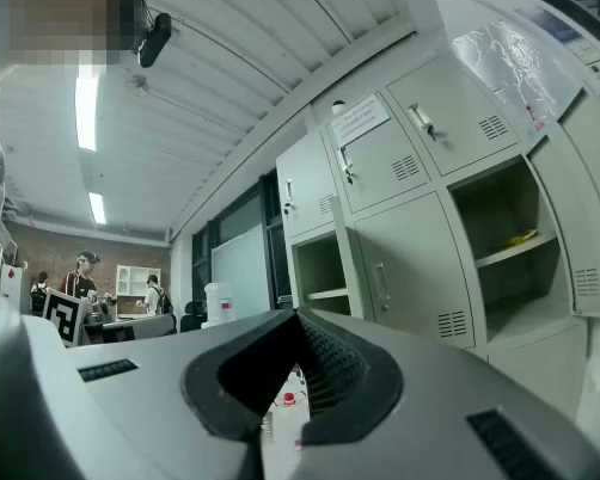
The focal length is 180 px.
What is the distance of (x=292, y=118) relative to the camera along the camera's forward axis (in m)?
1.48

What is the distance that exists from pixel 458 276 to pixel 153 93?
2.28 m

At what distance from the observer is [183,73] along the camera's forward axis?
96.3cm

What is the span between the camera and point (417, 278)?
0.43 m

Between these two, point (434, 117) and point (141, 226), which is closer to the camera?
point (434, 117)

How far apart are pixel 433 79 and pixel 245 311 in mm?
2643

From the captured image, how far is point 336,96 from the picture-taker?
1.19 metres

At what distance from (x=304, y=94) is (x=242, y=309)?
2.59 metres

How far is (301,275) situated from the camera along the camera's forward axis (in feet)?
2.45

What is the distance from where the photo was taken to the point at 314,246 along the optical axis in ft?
2.90

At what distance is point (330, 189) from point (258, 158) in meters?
1.52

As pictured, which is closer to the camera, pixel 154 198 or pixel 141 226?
pixel 154 198

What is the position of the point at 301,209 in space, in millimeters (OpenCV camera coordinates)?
(7, -124, 731)

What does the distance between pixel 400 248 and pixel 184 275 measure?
4.03 m

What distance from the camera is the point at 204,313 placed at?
2.16 metres

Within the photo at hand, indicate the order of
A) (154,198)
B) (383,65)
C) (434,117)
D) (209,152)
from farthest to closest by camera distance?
(154,198) → (209,152) → (383,65) → (434,117)

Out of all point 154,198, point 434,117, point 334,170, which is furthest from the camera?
point 154,198

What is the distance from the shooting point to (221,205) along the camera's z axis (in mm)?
2772

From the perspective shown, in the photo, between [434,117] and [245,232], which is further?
[245,232]

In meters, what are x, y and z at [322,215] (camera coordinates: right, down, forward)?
(0.082, -0.090, 0.660)

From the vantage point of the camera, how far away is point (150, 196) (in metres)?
2.47

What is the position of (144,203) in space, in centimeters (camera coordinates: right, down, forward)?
(-283.2, -59.6, 262.2)

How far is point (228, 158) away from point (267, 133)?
2.365 feet
